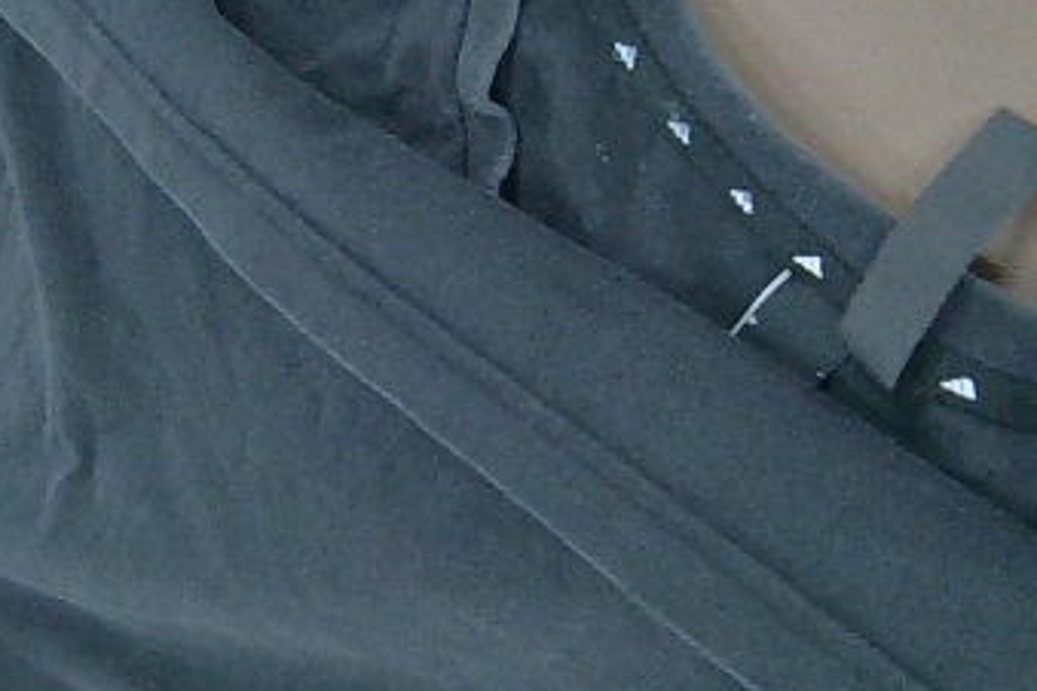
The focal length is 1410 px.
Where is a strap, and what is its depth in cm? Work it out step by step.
Pixel: (1007, 163)
Opposite edges: (854, 357), (1035, 130)
Apparent span = √((1035 - 854)² + (357 - 130)²) = 290 px
Physical span ≈ 5.2 cm
Distance = focal length · physical span / apparent span = 1410 · 5.2 / 290 = 25.3 cm
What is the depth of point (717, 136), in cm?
28.7
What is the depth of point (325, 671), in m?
0.400
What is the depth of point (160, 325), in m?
0.413
